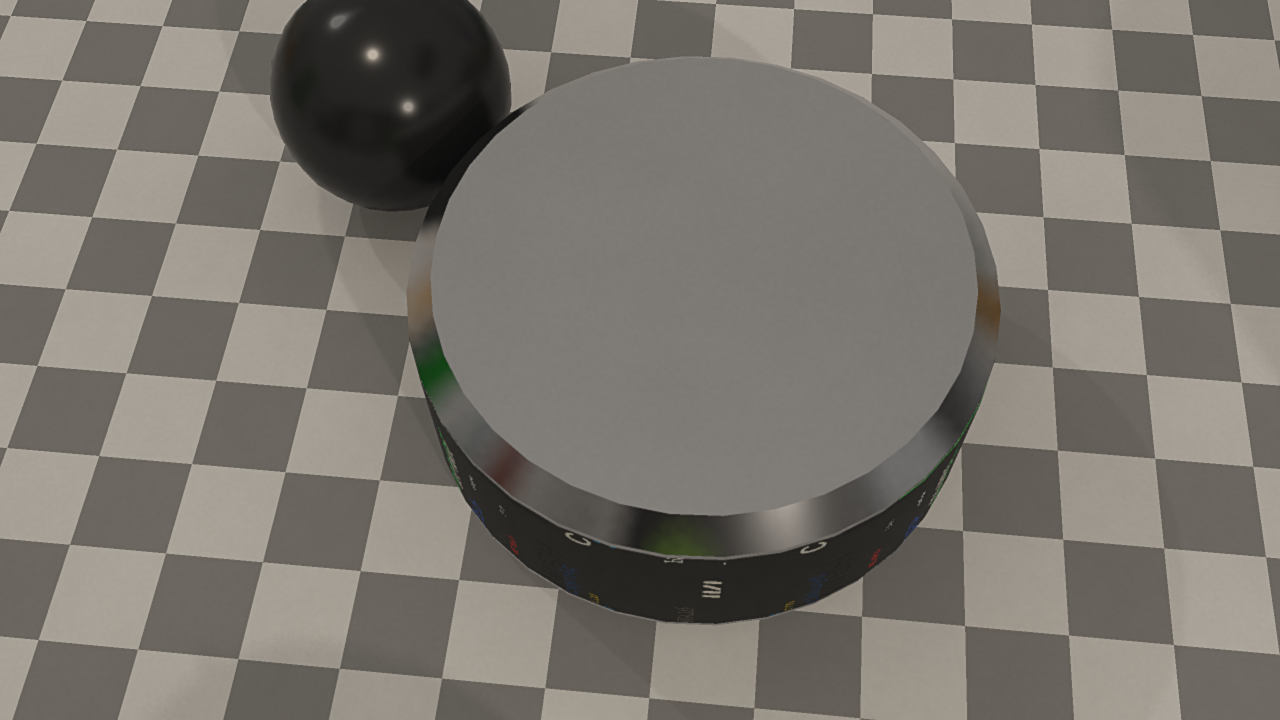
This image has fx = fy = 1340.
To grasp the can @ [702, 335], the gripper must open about 8.3 centimetres.
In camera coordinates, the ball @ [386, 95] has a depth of 20.6 centimetres.
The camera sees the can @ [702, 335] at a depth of 18.4 centimetres.
